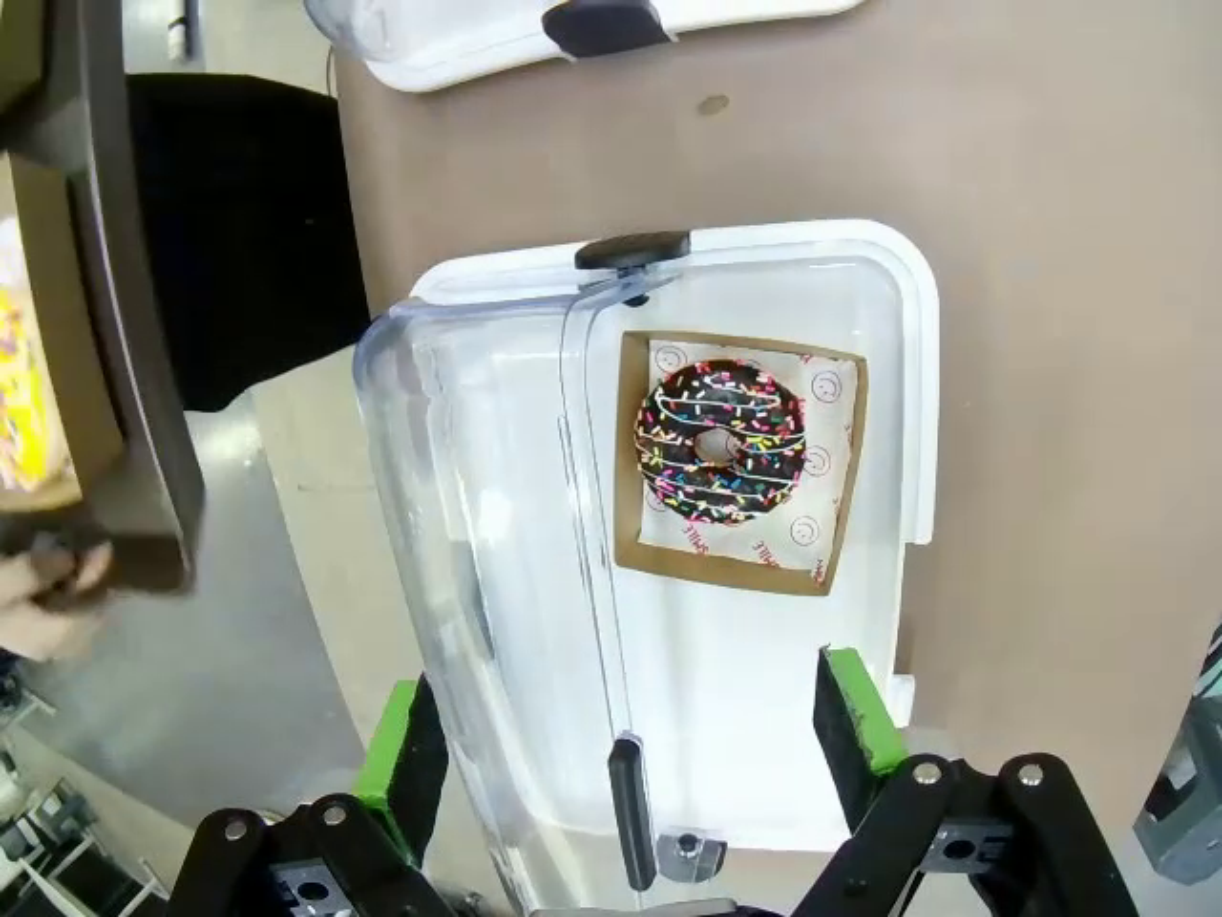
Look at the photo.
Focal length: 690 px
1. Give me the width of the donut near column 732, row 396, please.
90 mm.
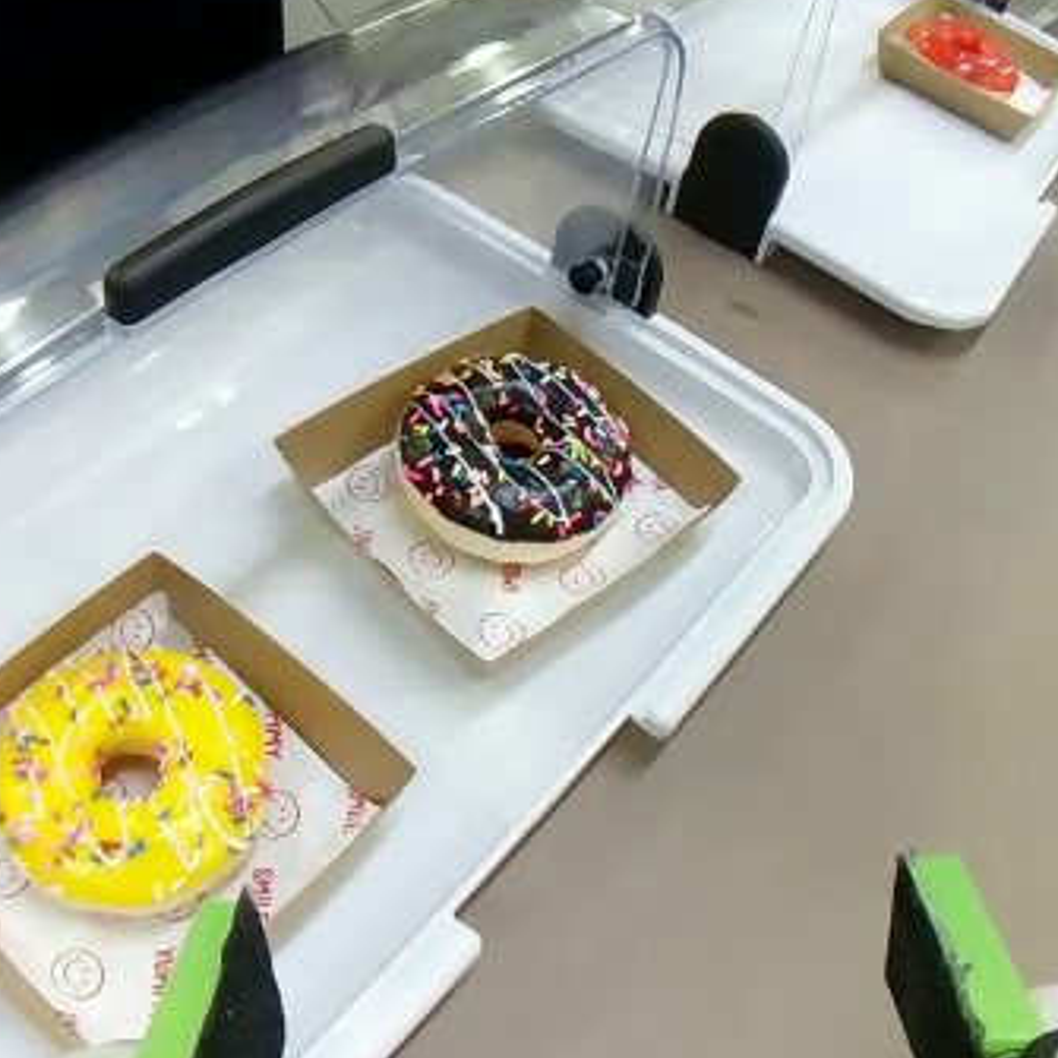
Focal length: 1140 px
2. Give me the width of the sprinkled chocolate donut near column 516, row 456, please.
92 mm.
